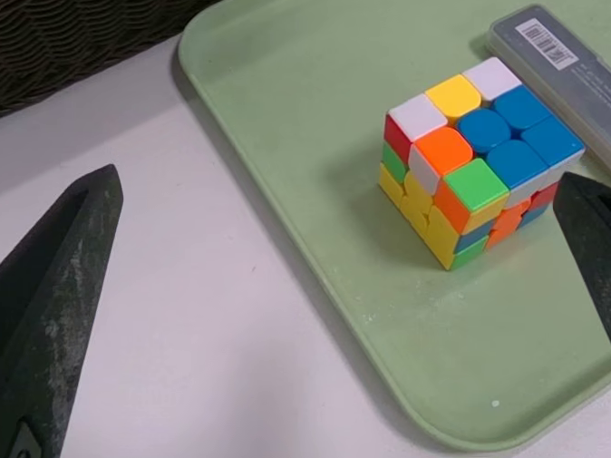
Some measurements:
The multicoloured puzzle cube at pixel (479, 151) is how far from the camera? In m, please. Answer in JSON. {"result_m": 0.222}
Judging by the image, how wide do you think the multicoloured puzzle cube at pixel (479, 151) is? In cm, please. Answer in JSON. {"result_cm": 7.3}
